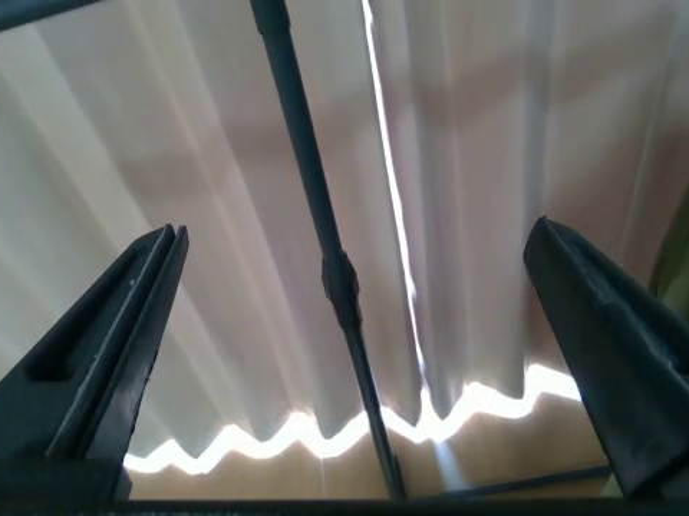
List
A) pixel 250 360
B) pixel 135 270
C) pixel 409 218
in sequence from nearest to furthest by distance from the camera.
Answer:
1. pixel 135 270
2. pixel 409 218
3. pixel 250 360

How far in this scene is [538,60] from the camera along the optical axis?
66.5 centimetres

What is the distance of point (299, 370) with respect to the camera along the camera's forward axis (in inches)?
41.44

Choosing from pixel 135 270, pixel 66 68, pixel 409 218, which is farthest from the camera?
pixel 409 218

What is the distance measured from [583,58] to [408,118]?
262 millimetres

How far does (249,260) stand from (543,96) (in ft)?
1.770

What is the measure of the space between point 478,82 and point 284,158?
0.298m

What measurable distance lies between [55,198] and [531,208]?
78.7 cm

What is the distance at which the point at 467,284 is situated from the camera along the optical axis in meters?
0.927

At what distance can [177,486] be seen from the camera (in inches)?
47.65

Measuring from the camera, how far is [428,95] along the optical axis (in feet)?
2.211

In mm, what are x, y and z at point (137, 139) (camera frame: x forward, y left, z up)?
(668, 303, 172)

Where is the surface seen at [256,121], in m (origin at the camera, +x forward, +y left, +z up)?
(0.666, 0.128, 0.196)

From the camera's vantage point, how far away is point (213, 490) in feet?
3.885

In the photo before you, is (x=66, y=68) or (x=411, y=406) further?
(x=411, y=406)

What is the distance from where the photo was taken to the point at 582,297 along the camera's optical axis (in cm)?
13.8

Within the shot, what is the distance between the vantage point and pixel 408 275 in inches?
34.37

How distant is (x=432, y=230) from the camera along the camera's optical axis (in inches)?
32.25

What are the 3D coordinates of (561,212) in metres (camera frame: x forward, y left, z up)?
(0.858, -0.382, 0.081)

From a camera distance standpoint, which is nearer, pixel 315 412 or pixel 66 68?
pixel 66 68

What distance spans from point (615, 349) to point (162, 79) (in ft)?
2.152

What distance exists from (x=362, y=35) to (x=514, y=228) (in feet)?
1.407

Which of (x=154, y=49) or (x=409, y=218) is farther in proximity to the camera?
(x=409, y=218)
